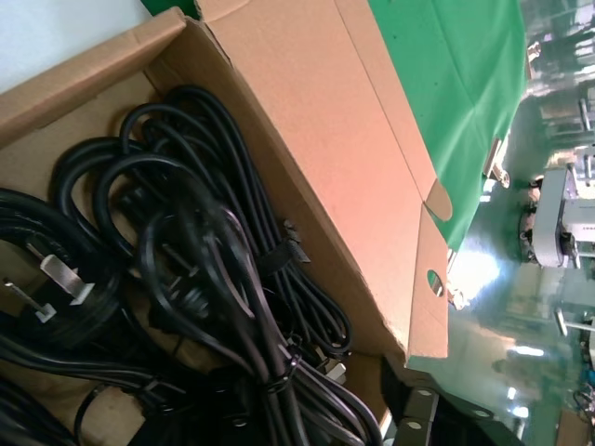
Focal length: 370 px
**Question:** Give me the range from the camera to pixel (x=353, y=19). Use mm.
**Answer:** 289

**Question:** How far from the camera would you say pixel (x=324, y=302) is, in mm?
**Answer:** 229

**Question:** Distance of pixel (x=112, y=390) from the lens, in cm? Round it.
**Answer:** 17

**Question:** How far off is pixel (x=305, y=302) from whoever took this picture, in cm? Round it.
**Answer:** 22

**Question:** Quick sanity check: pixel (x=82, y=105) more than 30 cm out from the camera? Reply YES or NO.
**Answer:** NO

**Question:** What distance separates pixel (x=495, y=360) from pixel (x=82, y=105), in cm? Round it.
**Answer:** 323

